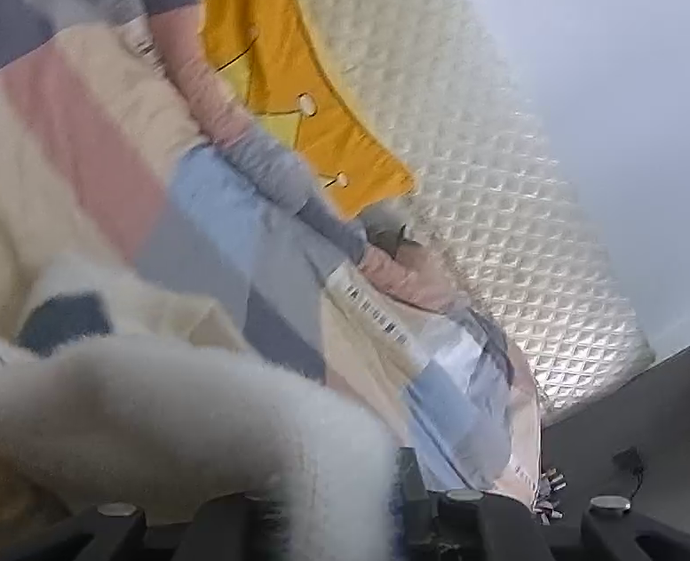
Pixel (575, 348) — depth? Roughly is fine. Depth: 1.8 m.
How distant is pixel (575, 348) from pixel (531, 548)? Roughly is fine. I'd say 1.8 m.
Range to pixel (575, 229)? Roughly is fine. Pixel (575, 229) sits about 1.7 m away.
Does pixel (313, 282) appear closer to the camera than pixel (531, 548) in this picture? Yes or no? no
